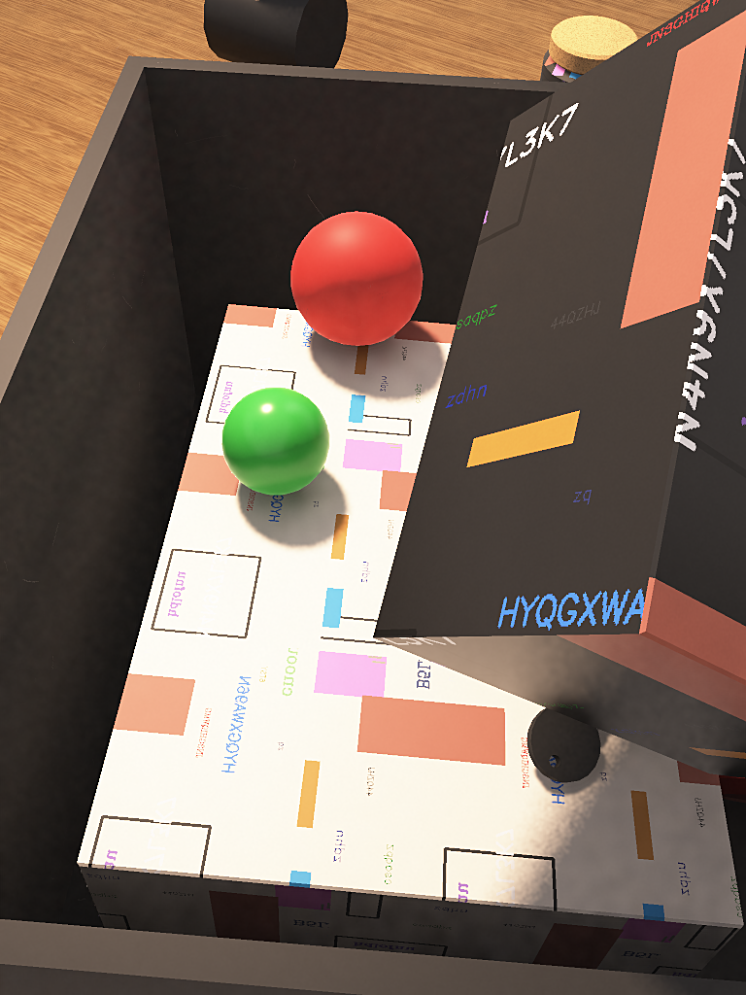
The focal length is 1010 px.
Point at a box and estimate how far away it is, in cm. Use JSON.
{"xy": [359, 737], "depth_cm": 34.1}
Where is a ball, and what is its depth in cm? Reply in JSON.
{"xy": [275, 440], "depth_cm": 38.1}
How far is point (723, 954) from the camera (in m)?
0.437
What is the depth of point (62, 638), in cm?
41.6
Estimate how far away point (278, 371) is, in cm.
46.1
